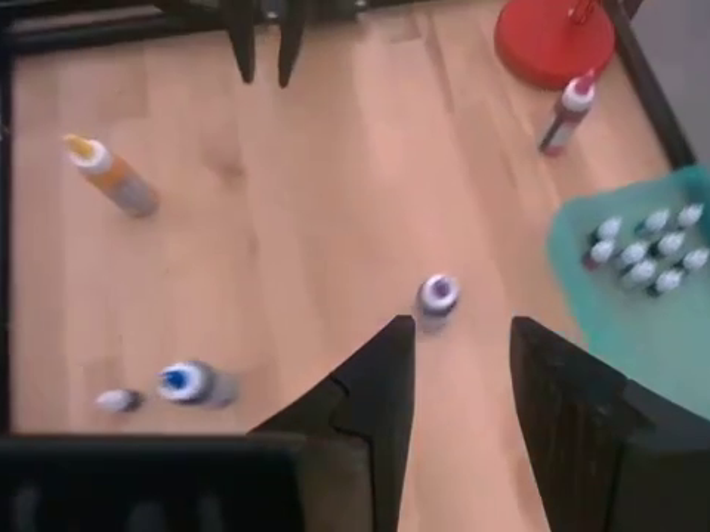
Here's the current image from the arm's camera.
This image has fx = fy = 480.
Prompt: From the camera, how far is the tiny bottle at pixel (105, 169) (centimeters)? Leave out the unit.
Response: 42.2

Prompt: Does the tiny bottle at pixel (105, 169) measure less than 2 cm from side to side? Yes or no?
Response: no

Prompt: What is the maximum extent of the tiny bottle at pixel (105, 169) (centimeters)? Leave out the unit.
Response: 10.5

